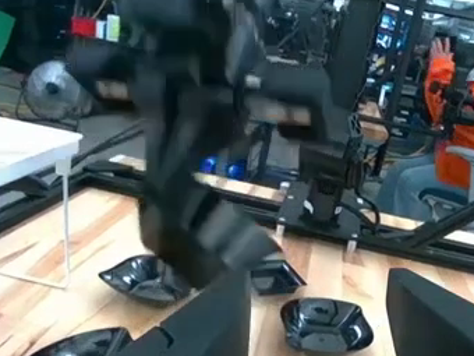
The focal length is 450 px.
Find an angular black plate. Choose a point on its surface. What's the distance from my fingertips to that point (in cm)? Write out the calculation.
Where the fingertips would meet: at (322, 292), depth ≈ 11.0 cm
Angular black plate: at (328, 330), depth ≈ 42.5 cm
Ahead = object depth − fingertip depth = 42.5 − 11.0 = 31.5 cm
Right of the fingertips ≈ 3.5 cm
Down from the fingertips ≈ 9.0 cm
Straight-line distance = √(ahead² + right² + down²) = √(31.5² + 3.5² + 9.0²) = 32.9 cm
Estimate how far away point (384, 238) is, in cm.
66.7
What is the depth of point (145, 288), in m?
0.442
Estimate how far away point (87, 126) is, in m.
3.686
